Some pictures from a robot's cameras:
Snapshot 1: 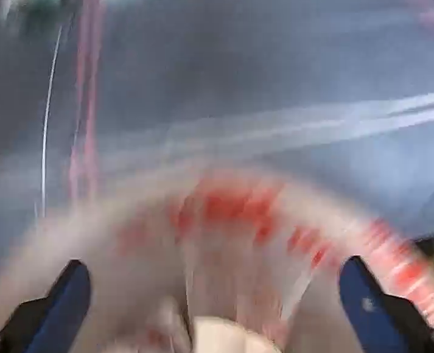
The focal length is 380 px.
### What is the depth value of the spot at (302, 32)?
Approx. 11.9 in

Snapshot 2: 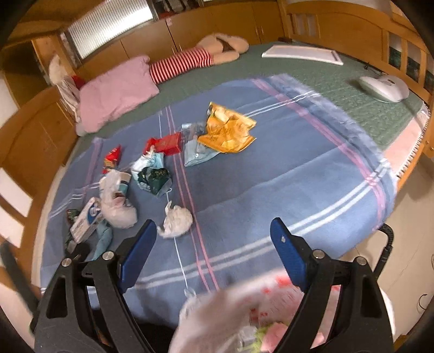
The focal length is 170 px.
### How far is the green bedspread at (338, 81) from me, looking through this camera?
Approx. 17.8 in

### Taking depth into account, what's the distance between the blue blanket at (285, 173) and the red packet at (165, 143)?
Approx. 11.3 in

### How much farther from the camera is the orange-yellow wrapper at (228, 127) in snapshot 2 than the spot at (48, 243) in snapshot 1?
4.9 in

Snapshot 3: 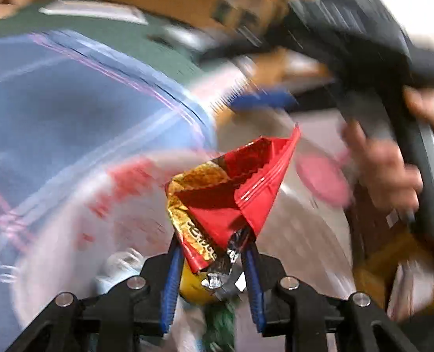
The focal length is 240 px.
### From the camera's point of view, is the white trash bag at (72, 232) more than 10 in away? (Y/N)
N

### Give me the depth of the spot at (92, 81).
Approx. 14.4 in

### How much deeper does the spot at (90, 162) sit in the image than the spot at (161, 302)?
Approx. 6.9 in

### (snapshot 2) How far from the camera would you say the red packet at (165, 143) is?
Approx. 15.8 in

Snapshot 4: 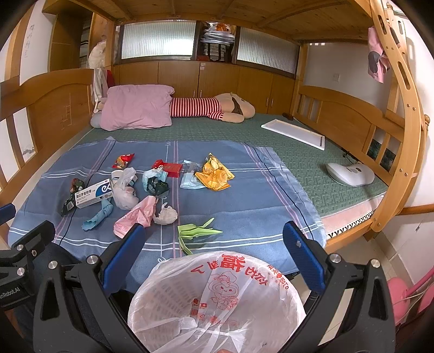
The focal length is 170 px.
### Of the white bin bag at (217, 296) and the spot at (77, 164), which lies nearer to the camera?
The white bin bag at (217, 296)

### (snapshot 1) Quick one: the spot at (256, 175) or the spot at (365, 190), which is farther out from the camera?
The spot at (365, 190)

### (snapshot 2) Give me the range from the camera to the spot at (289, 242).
Approx. 3.3 in

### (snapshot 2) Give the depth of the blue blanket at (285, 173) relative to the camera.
Approx. 11.0 in

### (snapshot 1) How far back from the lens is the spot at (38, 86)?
Approx. 12.3 in

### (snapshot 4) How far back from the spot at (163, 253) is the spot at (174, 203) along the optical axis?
Approx. 5.3 in

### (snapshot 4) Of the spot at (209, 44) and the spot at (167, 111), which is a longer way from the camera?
The spot at (209, 44)

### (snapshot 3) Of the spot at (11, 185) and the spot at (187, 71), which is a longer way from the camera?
The spot at (187, 71)

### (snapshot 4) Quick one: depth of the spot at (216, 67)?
Approx. 52.8 in

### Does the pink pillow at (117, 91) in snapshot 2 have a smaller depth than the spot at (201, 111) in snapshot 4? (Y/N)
Y

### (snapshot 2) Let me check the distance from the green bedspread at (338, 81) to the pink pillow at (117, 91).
Approx. 42.9 in

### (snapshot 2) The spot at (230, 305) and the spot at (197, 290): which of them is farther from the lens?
The spot at (197, 290)

